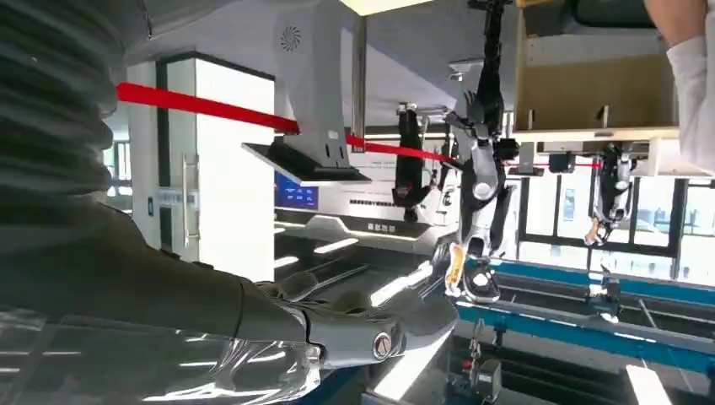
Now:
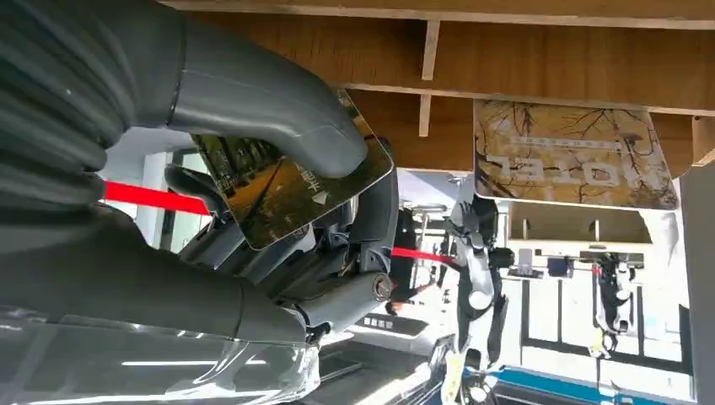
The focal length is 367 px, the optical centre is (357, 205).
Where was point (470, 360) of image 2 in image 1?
[473, 248]
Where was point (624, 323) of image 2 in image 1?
[620, 212]
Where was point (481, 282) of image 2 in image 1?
[485, 173]
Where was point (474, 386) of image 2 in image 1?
[476, 273]
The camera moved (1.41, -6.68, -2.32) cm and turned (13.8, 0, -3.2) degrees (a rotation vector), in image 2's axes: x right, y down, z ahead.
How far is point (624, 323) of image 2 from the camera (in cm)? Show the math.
Same point in image 1: (620, 212)
Lens distortion: small
Corrected for the turn = (620, 212) rotated by (-13.8, 0, 3.2) degrees = (627, 318)
Disparity in y = 318 - 323 = -5 px, too small to triangulate
Depth by eye ≈ 339.3 cm
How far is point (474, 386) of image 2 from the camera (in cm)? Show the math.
Same point in image 1: (476, 273)
Lens distortion: small
Corrected for the turn = (476, 273) rotated by (-13.8, 0, 3.2) degrees = (479, 378)
Disparity in y = 378 - 386 = -8 px, too small to triangulate
Depth by eye ≈ 189.7 cm
